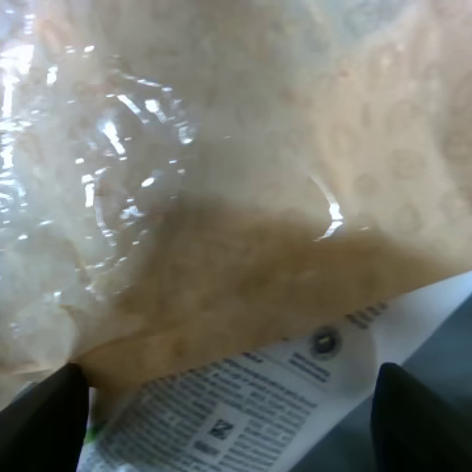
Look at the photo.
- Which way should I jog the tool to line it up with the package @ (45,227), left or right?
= left
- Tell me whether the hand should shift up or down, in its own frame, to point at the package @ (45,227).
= up
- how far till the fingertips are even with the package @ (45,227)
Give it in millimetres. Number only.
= 7
